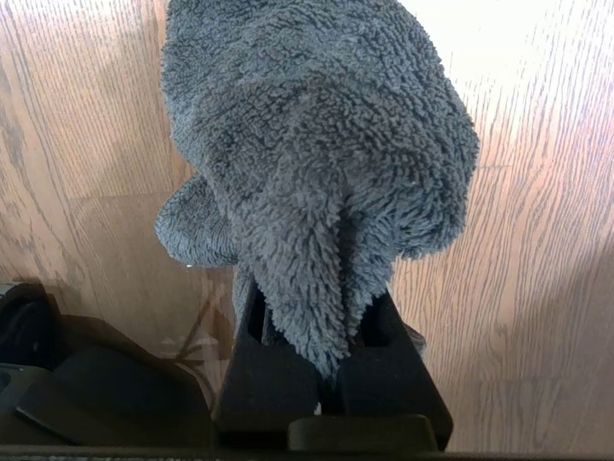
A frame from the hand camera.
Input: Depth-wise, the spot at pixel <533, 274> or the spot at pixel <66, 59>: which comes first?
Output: the spot at pixel <66, 59>
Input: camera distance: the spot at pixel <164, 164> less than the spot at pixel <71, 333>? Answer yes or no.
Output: yes
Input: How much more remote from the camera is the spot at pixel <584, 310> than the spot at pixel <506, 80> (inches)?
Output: about 5.1 inches
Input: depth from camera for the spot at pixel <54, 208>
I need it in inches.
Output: about 18.2 inches
